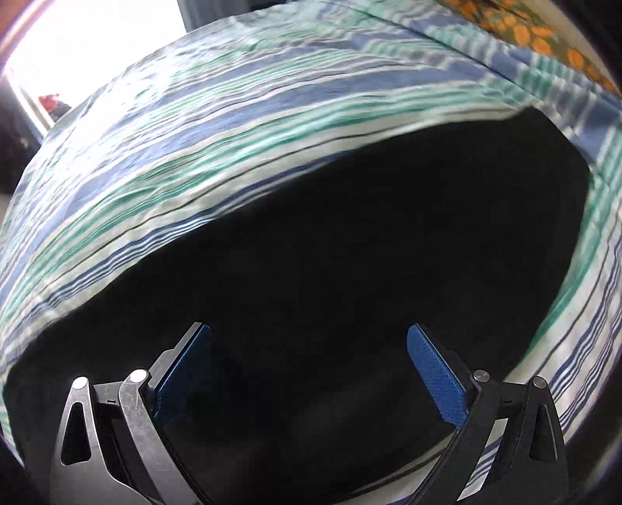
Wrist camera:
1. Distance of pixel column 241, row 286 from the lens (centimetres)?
About 12.0 cm
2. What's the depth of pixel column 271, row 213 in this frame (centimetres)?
About 13.5 cm
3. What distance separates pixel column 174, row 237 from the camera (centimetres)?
About 13.7 cm
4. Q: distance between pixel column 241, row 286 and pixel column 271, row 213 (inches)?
About 1.8 in
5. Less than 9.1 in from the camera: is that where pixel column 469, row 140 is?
Yes
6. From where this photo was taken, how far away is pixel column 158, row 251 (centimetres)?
About 13.4 cm
